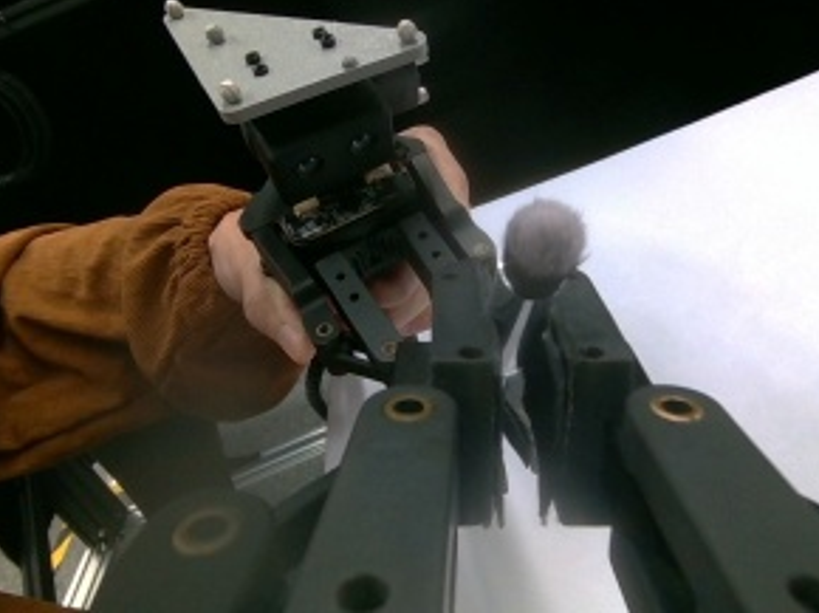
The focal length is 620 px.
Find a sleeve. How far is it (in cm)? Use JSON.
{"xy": [38, 337], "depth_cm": 34.1}
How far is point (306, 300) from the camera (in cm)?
19.7
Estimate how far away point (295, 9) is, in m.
0.902
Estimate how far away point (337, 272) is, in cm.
20.3
